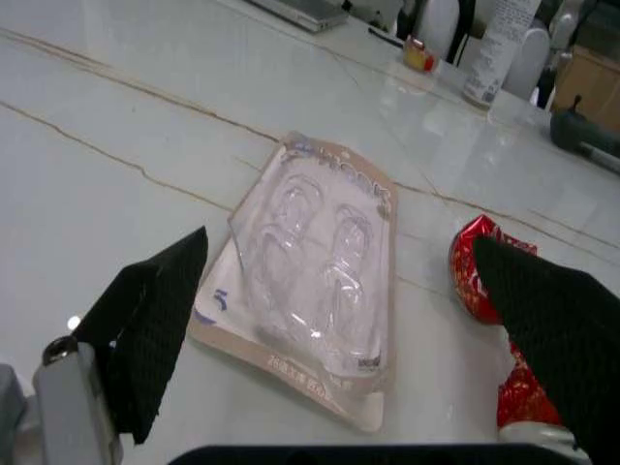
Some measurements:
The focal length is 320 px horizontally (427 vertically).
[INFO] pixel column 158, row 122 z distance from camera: 0.267 m
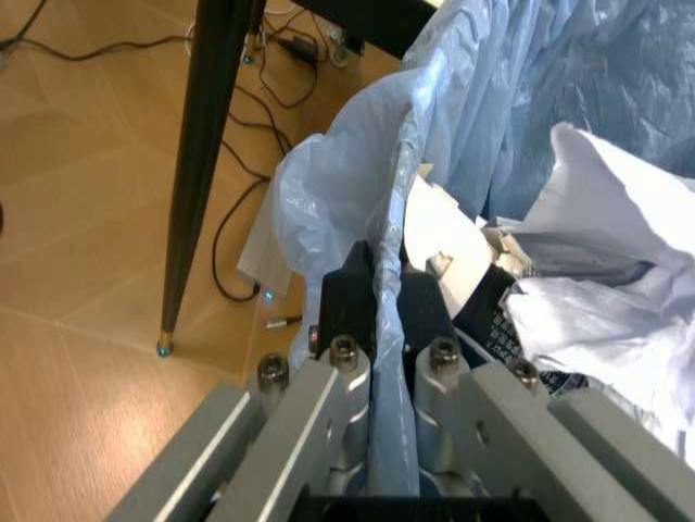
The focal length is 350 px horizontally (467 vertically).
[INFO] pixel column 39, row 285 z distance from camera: 0.753 m
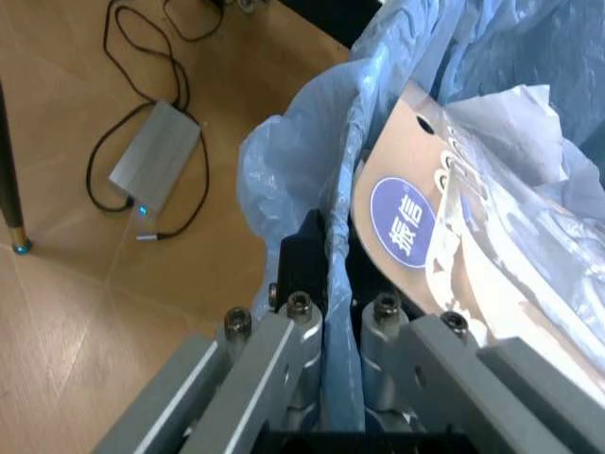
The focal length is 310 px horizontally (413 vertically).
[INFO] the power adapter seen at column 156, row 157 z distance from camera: 0.863 m
